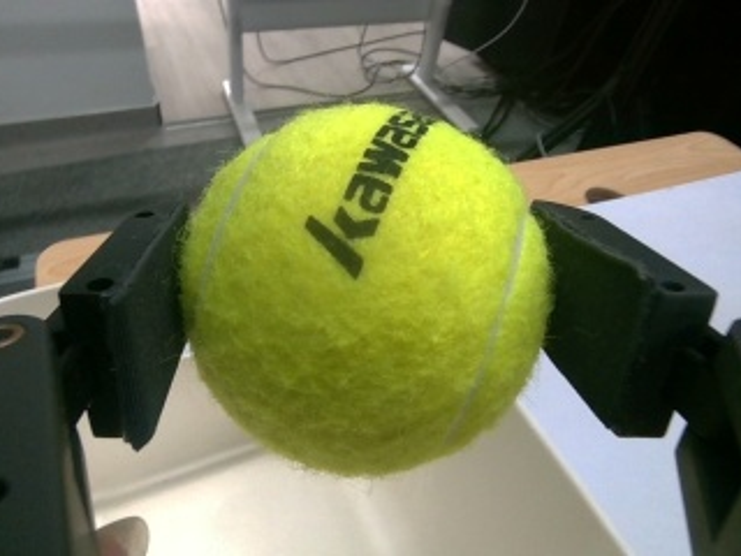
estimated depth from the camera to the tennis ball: 7.7 cm.
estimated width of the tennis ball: 6.7 cm.
